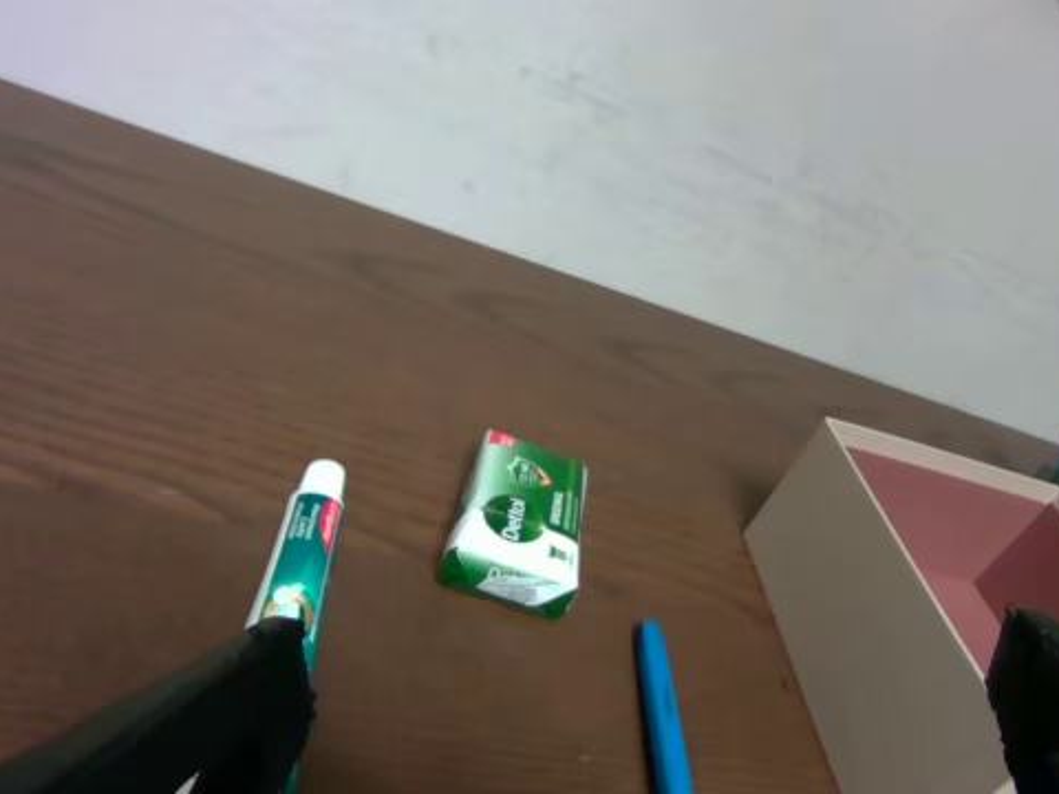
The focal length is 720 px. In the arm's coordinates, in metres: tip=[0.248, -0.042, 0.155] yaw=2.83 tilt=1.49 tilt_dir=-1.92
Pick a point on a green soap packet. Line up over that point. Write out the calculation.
Green soap packet: at (510, 561)
Spot straight below the gripper: below the picture
Gap right in the picture ≈ 0.011 m
Gap up in the picture ≈ 0.156 m
Picture right, in the arm's axes = (cos(yaw), sin(yaw)) = (cos(2.83), sin(2.83)) = (-0.952, 0.307)
Picture up, in the arm's axes = (-sin(yaw), cos(yaw)) = (-0.307, -0.952)
Move = gap right × picture right + gap up × picture up = 0.011 × (-0.952, 0.307) + 0.156 × (-0.307, -0.952) = (-0.058, -0.145) m
New position = tip + move = (0.248, -0.042) + (-0.058, -0.145) = (0.190, -0.187) m
Length of the move = √((-0.058)² + (-0.145)²) = 0.156 m
Lined up before the move (within 0.02 m)? 0.156 ≥ 0.02, so no
